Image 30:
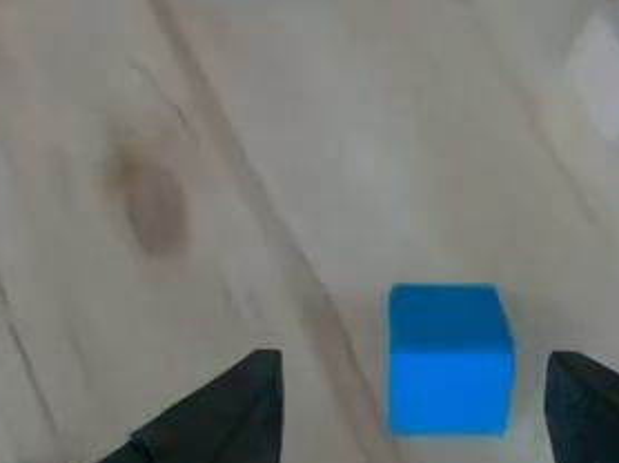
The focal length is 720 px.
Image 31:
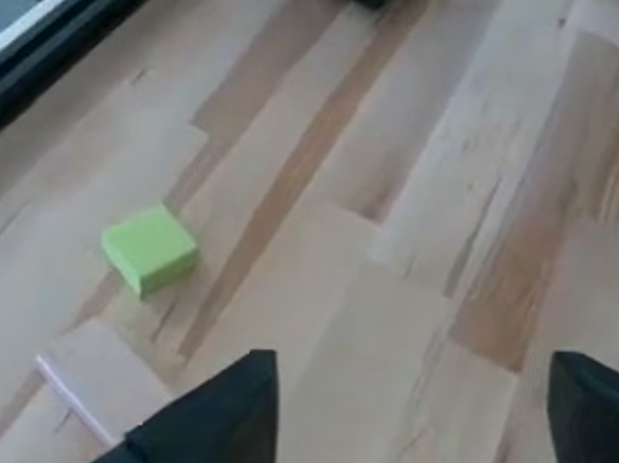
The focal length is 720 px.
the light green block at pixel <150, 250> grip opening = 0.03m
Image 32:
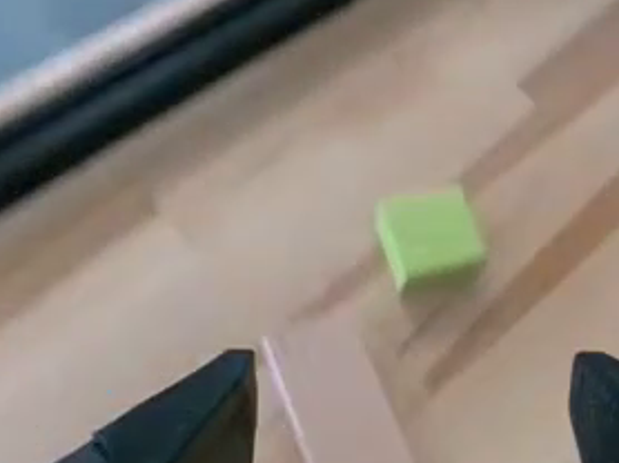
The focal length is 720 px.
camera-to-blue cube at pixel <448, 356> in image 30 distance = 0.18m
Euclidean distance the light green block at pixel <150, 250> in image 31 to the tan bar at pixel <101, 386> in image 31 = 0.07m
